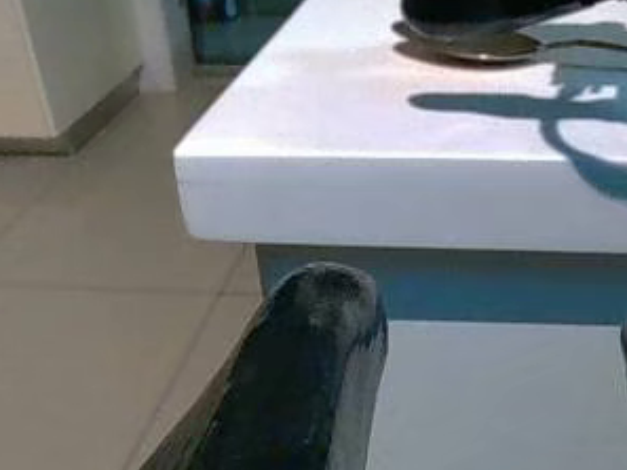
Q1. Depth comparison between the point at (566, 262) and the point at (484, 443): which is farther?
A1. the point at (484, 443)

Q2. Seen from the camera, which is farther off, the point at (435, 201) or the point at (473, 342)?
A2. the point at (473, 342)

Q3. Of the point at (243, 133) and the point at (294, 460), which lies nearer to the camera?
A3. the point at (294, 460)

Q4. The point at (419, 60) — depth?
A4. 35.9 cm

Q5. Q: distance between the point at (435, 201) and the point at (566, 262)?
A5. 5.9 cm

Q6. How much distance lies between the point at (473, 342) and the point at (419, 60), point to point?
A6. 12.2 cm

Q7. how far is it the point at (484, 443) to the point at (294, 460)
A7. 30.5 cm

